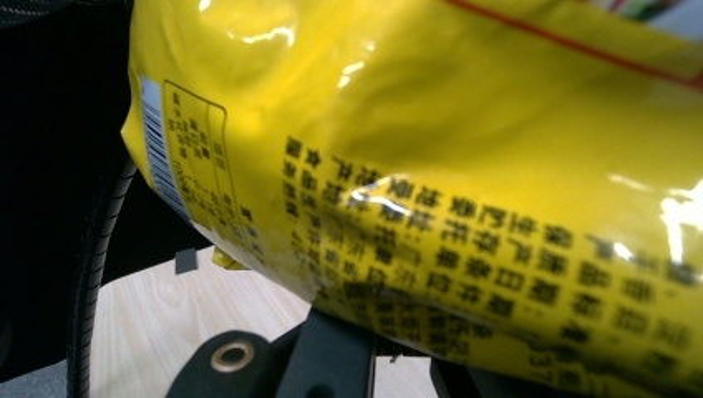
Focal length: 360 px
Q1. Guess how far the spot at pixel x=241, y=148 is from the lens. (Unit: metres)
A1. It's 0.061 metres away.

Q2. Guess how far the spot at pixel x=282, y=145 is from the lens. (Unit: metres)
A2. It's 0.058 metres away.

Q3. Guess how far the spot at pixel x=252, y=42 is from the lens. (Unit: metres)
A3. It's 0.060 metres away.

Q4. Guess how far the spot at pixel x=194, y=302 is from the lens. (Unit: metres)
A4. It's 0.313 metres away.

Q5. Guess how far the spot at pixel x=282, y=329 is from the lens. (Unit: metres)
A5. It's 0.273 metres away.

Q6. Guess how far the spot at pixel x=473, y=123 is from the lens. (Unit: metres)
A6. It's 0.054 metres away.

